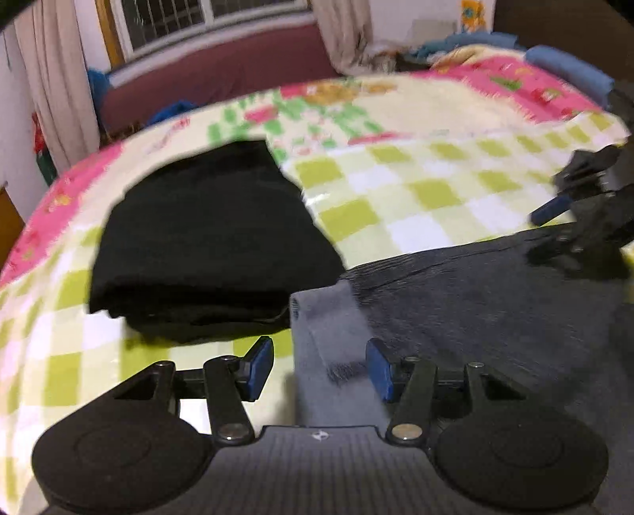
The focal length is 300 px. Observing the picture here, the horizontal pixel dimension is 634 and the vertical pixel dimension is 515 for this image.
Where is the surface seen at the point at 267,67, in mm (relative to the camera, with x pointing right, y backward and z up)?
(-322, -1517, 1305)

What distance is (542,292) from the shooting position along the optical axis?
19.9cm

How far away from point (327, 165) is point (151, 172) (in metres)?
0.23

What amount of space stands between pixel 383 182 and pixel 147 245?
0.27 metres

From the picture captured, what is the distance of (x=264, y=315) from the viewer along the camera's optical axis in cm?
21.6

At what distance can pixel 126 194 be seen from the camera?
27.2 cm

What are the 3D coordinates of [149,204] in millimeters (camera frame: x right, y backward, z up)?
(-164, -250, 69)

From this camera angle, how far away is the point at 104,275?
0.18 meters

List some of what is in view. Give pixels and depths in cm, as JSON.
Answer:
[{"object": "maroon headboard", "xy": [222, 71], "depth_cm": 147.1}, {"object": "bedspread", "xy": [416, 190], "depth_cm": 32.9}, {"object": "folded black garment", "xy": [210, 238], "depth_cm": 22.5}]

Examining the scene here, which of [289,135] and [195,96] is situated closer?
[289,135]

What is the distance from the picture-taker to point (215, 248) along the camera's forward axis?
218 mm

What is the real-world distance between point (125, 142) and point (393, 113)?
2.938ft

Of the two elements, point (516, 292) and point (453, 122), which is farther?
point (453, 122)

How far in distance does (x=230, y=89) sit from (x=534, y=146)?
5.715 ft

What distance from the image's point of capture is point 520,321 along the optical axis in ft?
0.61

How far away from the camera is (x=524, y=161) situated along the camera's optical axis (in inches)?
15.61

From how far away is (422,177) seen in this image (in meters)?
0.35

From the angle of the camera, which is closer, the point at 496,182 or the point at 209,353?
the point at 209,353
